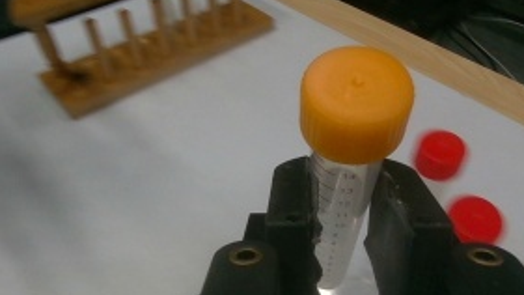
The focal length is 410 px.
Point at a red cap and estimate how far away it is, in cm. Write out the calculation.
Position in the image: (441, 154)
Edges: (434, 177), (446, 132)
Size in the image = sqrt((446 - 434)^2 + (177 - 132)^2) = 47 px
Real size ≈ 2.0 cm
Distance from the camera = focal length * real size / size in the image = 410 * 2.0 / 47 = 17.4 cm
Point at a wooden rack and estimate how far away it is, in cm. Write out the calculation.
Position in the image: (92, 81)
Edges: (45, 56), (239, 0)
Size in the image = sqrt((239 - 45)^2 + (56 - 0)^2) = 202 px
Real size ≈ 19.5 cm
Distance from the camera = focal length * real size / size in the image = 410 * 19.5 / 202 = 39.6 cm
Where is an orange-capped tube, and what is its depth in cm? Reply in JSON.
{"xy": [358, 88], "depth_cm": 5.7}
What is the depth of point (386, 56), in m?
0.06
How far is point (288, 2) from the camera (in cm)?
55.9
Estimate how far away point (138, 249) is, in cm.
27.2
